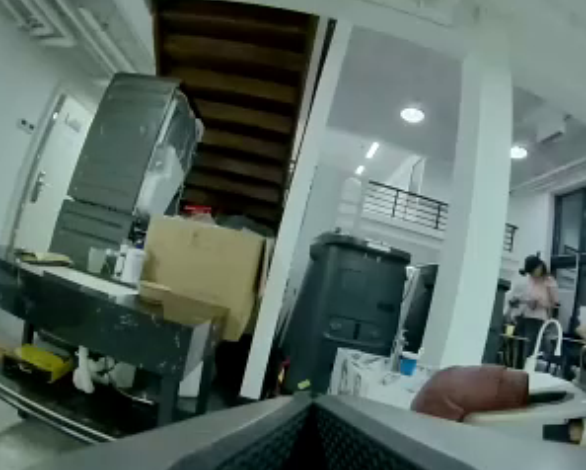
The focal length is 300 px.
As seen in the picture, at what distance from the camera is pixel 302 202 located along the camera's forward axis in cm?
151.9

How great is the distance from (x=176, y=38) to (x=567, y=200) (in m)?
6.52

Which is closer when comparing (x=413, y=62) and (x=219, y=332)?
(x=219, y=332)

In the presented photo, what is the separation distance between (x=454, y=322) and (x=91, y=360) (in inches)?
62.20

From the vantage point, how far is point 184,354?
2.357ft

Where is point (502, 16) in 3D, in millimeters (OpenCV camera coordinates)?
(1332, -1451, 1461)

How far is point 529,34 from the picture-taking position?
4.812ft

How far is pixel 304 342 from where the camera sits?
5.021 ft

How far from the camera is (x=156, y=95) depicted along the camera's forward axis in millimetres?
1635

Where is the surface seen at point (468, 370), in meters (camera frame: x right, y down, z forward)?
(0.148, 0.113, 0.214)

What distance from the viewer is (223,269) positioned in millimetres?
1275

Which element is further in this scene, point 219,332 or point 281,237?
point 281,237

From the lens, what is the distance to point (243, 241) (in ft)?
4.21

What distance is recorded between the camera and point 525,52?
1570mm

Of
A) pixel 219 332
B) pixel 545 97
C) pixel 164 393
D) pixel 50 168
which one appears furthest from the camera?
pixel 50 168

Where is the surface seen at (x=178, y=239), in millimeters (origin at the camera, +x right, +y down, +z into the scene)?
(-504, 18, 1276)

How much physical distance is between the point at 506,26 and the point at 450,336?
2005 mm

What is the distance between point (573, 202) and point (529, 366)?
524.9 cm

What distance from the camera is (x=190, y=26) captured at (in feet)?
6.76

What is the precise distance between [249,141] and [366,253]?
5.644 feet

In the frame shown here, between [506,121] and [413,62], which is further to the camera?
[413,62]

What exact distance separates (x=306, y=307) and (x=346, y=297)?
0.23 m

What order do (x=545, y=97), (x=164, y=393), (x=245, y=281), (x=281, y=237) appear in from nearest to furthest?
1. (x=164, y=393)
2. (x=245, y=281)
3. (x=281, y=237)
4. (x=545, y=97)
